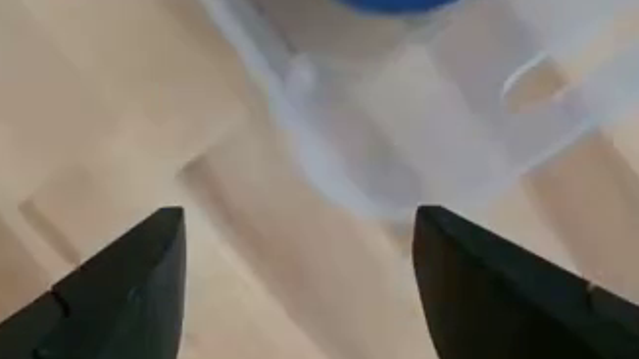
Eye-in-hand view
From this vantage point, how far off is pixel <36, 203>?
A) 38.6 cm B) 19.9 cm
B
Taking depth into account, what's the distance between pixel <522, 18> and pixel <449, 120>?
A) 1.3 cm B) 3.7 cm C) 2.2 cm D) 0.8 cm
B
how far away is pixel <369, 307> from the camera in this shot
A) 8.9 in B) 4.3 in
A
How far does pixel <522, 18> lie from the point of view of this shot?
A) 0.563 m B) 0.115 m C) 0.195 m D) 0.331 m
C
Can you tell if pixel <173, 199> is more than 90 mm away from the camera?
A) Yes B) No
A
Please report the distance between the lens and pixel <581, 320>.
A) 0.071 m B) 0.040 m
A
